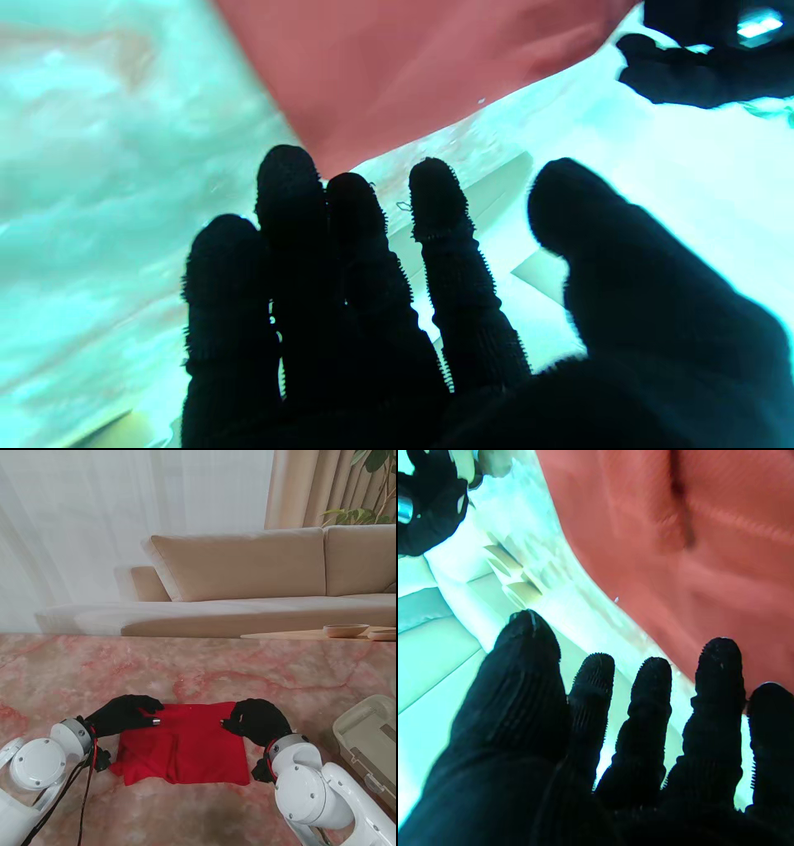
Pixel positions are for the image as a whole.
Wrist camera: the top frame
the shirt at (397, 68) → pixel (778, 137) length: 84.4 cm
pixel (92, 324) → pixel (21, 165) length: 15.9 cm
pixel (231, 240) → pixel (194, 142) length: 10.9 cm
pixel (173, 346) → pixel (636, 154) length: 74.3 cm
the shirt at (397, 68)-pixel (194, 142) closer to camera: Pixel (194, 142)
